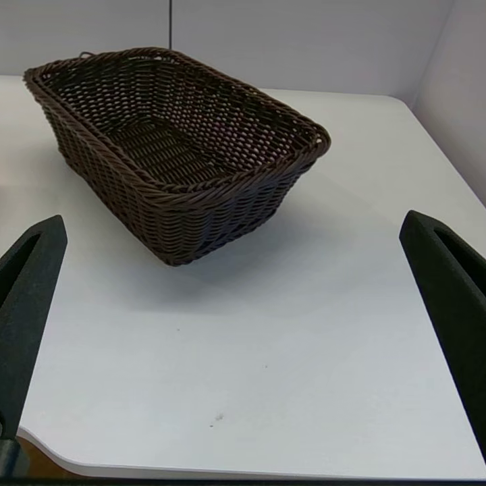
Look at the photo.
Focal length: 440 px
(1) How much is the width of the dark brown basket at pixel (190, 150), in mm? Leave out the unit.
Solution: 190
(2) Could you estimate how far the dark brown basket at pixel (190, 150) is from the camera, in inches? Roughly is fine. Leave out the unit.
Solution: 20
